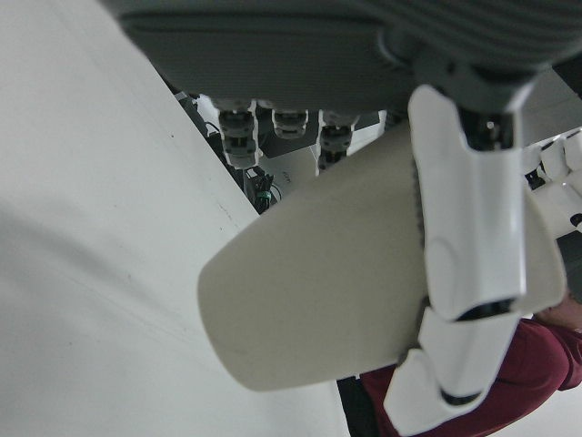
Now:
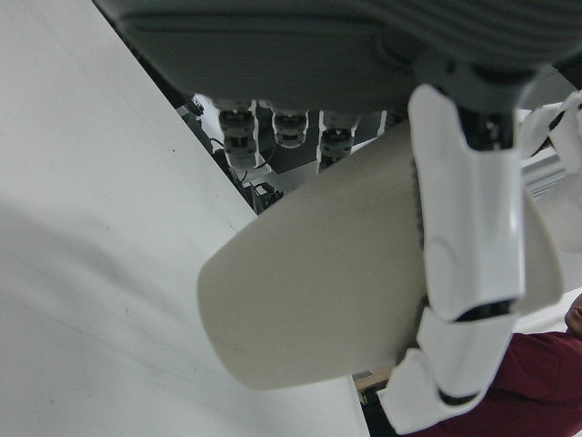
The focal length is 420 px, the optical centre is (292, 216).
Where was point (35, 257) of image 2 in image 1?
[58, 229]
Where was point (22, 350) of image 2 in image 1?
[50, 304]
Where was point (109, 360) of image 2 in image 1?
[117, 318]
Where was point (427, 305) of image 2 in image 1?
on the gripper
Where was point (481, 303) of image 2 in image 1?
on the gripper
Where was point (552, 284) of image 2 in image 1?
moved
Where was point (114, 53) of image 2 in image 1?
[119, 43]
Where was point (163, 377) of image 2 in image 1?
[160, 335]
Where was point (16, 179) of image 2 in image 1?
[42, 163]
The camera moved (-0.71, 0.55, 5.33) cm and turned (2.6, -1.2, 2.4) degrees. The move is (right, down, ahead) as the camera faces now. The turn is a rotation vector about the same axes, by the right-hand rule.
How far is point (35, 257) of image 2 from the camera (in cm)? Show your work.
Same point in image 1: (58, 229)
Lens distortion: small
Corrected for the turn = (58, 229) rotated by (-2.6, 1.2, -2.4) degrees = (70, 257)
Shift in x = 70 − 35 = 35 px
Pixels from centre = 70 − 292 = -222 px
Depth = (focal length × move right − pixels from centre × move ahead) / shift = (420 × (-0.71) − (-222) × 5.33) / 35 = (-298.2 − (-1183.26)) / 35 = 885.06 / 35 = 25.3 cm
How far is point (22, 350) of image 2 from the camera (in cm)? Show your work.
Same point in image 1: (50, 304)
Lens distortion: small
Corrected for the turn = (50, 304) rotated by (-2.6, 1.2, -2.4) degrees = (63, 333)
Shift in x = 63 − 22 = 41 px
Pixels from centre = 63 − 292 = -229 px
Depth = (focal length × move right − pixels from centre × move ahead) / shift = (420 × (-0.71) − (-229) × 5.33) / 41 = (-298.2 − (-1220.57)) / 41 = 922.37 / 41 = 22.5 cm
